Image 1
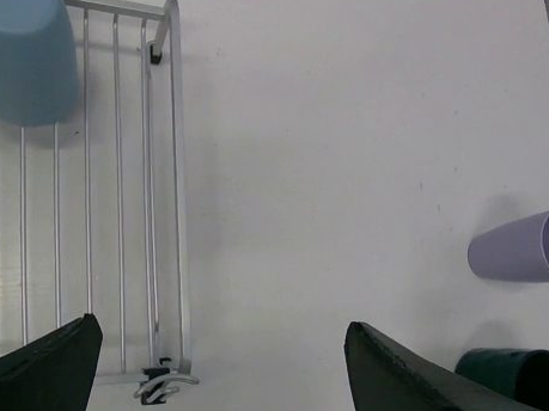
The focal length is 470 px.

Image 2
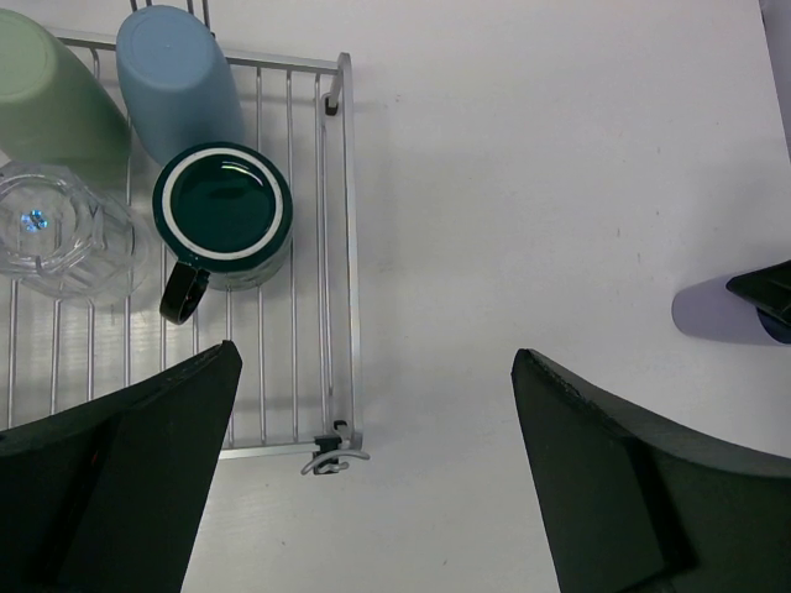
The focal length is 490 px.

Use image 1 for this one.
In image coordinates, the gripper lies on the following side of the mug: left.
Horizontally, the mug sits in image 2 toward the left.
